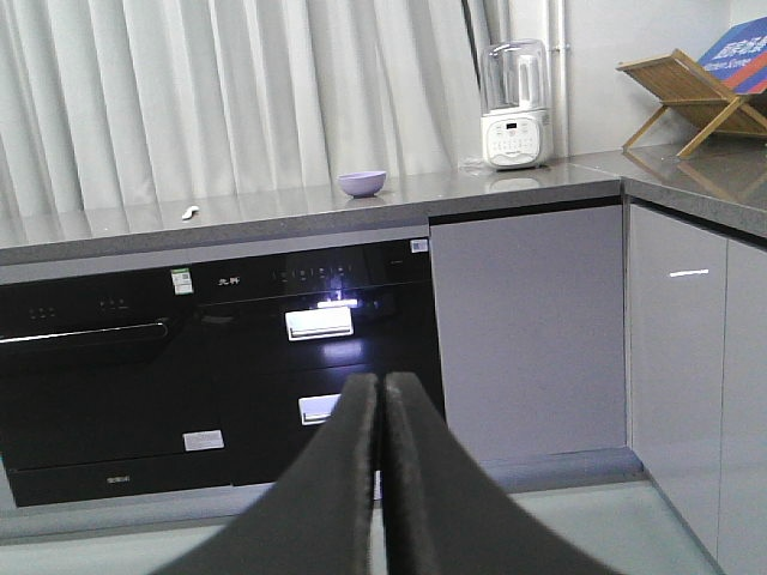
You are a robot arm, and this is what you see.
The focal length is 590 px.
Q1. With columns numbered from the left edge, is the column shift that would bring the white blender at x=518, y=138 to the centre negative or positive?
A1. Negative.

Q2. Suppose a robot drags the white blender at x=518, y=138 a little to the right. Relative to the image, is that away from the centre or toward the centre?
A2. Away from the centre.

